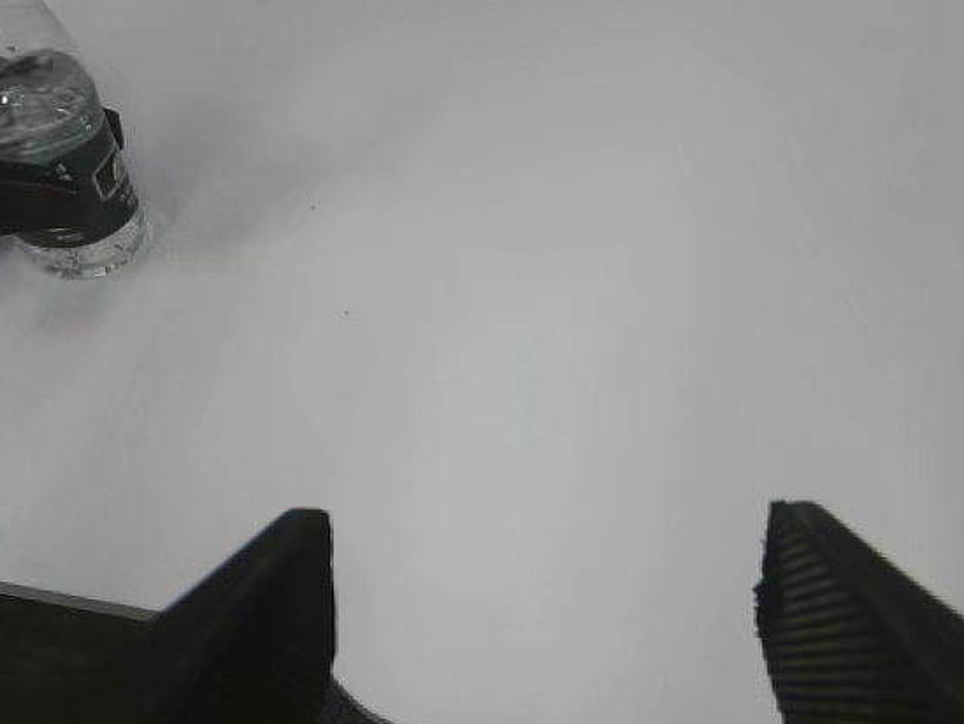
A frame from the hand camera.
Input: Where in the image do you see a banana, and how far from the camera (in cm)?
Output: I don't see a banana.
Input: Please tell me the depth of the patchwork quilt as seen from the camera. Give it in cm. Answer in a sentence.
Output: I don't see any patchwork quilt in this image.
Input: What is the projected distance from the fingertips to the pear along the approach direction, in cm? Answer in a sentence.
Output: I can't tell, because I don't see any pear.
Input: How far is the bottle from the end of the gripper fingers, in cm? Answer in a sentence.
Output: It measures 37.3 cm.
